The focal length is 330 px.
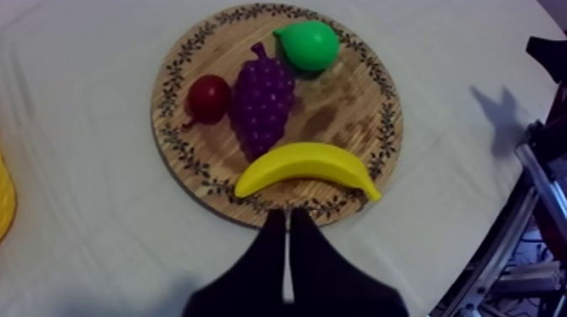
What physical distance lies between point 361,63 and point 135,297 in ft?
1.396

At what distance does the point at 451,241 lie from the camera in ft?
1.263

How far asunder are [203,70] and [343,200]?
23.9 cm

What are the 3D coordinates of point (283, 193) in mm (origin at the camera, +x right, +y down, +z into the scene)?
(0, 39, 369)

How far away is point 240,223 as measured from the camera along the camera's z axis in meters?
0.353

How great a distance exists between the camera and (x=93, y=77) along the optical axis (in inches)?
16.51

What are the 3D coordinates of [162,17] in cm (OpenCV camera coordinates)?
(-19.8, -23.2, 47.9)

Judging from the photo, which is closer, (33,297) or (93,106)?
(33,297)

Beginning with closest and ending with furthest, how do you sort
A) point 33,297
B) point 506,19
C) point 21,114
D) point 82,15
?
point 33,297
point 21,114
point 82,15
point 506,19

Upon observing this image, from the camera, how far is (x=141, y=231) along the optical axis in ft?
1.132

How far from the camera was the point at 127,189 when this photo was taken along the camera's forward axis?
1.188 feet

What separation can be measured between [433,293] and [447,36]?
456 mm

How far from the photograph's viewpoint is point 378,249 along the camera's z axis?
36.9 centimetres

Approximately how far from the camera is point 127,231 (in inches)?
13.49

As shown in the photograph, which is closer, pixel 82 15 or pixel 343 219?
pixel 343 219

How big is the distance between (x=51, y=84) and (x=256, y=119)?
341mm

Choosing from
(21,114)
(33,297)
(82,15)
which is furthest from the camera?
(82,15)

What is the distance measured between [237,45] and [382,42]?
0.236 metres

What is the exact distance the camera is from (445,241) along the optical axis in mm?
383

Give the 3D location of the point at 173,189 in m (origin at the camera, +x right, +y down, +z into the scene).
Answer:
(-0.128, 0.036, 0.368)

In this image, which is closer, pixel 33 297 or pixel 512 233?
pixel 33 297

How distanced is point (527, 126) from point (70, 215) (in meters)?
0.751

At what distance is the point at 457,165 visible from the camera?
0.431 metres
